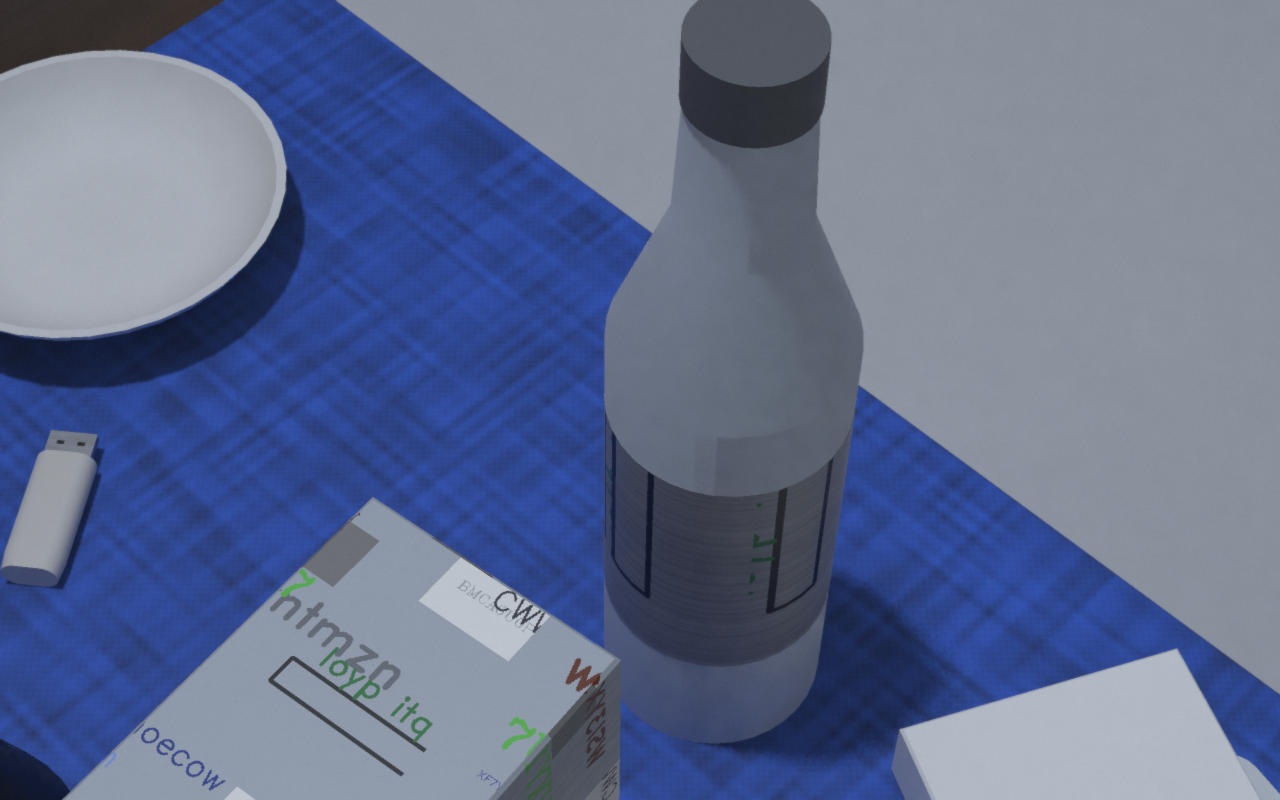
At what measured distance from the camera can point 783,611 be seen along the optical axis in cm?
56.7

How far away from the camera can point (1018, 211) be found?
1.90m

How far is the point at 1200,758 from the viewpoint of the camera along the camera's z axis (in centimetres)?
58.4

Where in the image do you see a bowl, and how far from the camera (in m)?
[126,191], 0.728 m

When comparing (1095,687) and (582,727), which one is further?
(1095,687)

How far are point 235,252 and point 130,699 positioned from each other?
0.15 metres

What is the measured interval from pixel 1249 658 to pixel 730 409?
4.023 ft

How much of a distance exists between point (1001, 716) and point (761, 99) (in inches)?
8.60

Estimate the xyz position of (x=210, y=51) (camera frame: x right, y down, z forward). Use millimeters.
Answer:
(-148, -120, 775)

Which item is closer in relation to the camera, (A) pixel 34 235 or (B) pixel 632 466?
(B) pixel 632 466

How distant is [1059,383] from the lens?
70.47 inches

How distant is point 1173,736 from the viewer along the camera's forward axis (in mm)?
588

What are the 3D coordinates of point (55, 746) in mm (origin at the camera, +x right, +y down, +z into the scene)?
(-158, 94, 608)

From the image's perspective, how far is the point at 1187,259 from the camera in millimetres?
1873

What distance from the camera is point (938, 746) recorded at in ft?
1.92

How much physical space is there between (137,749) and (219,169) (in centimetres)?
38.8

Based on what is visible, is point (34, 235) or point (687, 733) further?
point (34, 235)

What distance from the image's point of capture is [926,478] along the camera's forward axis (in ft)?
2.19

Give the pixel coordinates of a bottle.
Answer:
(730,392)
